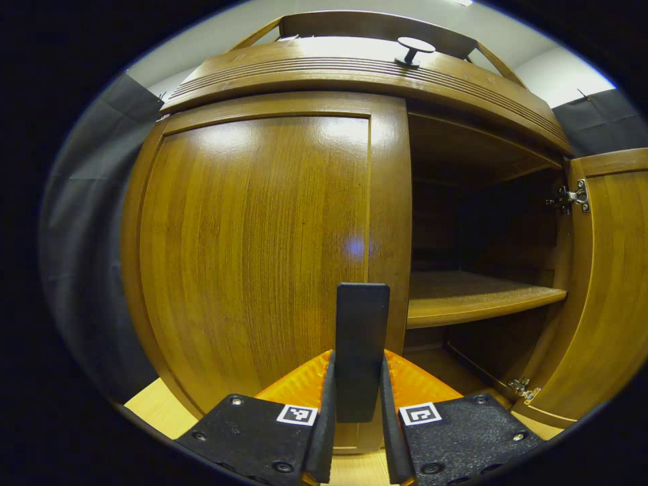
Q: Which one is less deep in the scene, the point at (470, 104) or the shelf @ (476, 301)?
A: The point at (470, 104)
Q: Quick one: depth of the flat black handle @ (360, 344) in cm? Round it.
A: 12 cm
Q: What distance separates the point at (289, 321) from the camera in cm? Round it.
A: 16 cm
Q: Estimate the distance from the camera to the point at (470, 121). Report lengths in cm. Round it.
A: 15 cm
